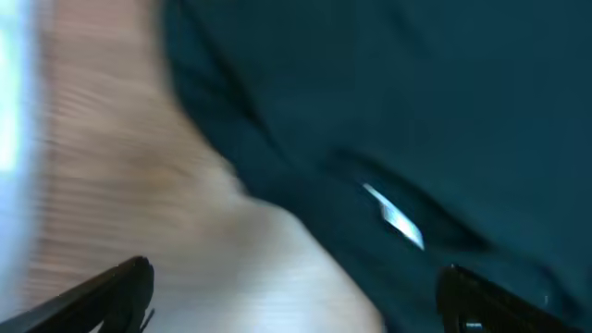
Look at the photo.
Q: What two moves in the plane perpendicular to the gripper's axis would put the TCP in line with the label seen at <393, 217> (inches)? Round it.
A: 3 in right, 3 in down
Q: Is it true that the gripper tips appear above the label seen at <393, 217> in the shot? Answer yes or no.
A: no
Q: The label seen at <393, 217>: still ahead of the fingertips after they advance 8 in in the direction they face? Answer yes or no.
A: no
